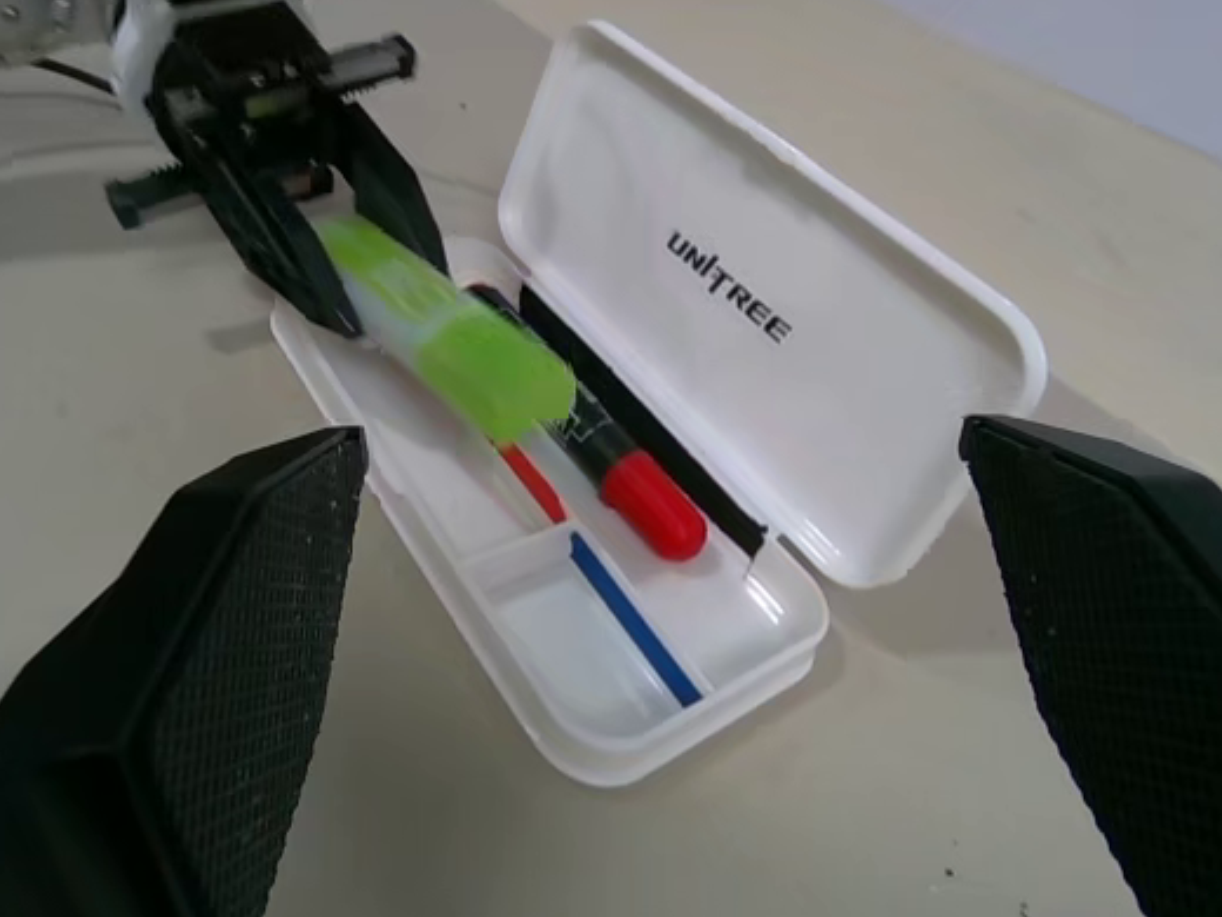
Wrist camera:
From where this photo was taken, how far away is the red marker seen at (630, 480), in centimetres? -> Approximately 29.7 centimetres
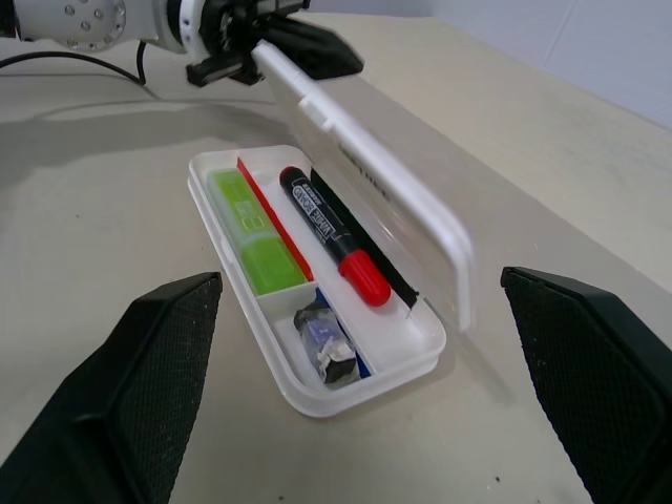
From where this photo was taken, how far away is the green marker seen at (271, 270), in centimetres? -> Approximately 24.2 centimetres
